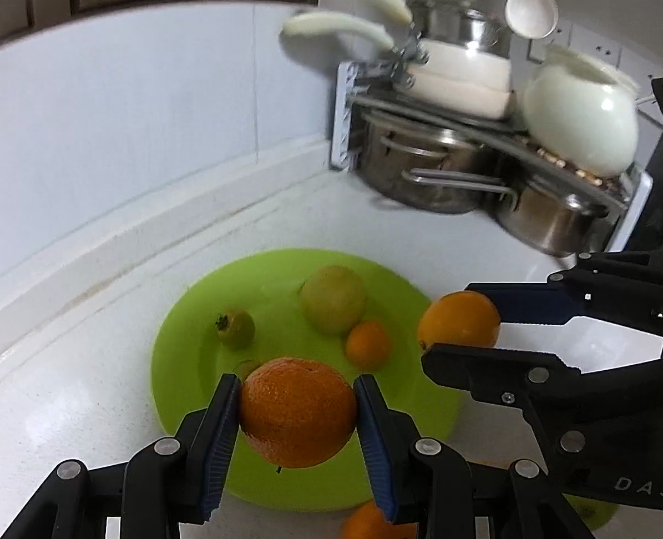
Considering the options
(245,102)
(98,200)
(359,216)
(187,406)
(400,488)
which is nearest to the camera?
(400,488)

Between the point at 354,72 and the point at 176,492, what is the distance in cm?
46.5

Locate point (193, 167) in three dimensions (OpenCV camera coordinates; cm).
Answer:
(-14.2, -11.0, 32.7)

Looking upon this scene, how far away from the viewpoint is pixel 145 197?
11.62 inches

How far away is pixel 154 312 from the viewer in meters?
0.262

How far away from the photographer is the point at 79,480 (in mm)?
49

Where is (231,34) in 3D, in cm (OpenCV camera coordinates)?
(-9.4, -24.3, 27.8)

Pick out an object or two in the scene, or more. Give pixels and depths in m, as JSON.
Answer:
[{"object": "small green fruit", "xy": [236, 328], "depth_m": 0.225}, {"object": "pale apple", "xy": [333, 300], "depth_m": 0.233}, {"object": "green plate", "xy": [189, 339], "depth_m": 0.226}, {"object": "large orange", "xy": [298, 409], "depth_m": 0.092}]

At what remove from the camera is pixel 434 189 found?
0.403m

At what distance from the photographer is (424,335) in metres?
0.131

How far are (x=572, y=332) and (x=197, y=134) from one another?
1.438 feet

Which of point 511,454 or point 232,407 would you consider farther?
point 511,454

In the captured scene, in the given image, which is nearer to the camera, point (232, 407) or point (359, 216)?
point (232, 407)

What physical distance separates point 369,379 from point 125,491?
82 millimetres

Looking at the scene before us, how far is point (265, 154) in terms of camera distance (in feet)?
1.312

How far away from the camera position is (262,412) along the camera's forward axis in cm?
9.2

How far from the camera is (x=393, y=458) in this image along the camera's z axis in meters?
0.073

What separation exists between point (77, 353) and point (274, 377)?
0.741 ft
